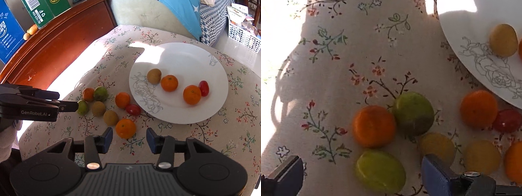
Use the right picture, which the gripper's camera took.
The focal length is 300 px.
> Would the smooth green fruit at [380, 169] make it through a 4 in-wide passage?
yes
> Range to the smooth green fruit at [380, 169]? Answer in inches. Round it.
7 in
